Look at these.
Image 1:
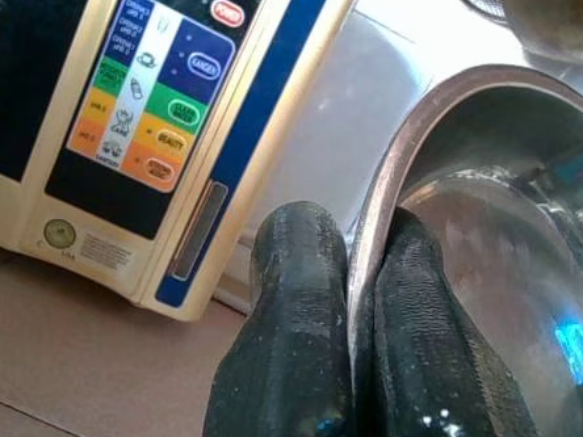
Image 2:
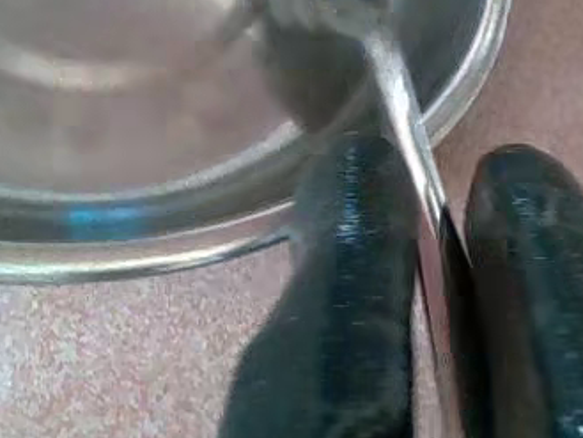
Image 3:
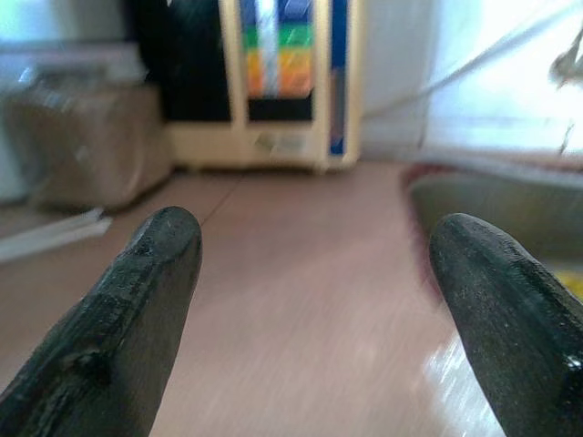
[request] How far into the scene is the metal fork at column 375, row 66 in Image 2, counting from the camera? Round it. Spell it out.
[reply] fourteen centimetres
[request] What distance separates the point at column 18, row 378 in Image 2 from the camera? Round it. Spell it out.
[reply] twelve centimetres
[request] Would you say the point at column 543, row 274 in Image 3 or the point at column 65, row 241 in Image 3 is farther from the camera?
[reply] the point at column 65, row 241 in Image 3
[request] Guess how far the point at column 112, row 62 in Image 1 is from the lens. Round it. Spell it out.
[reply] thirty-one centimetres
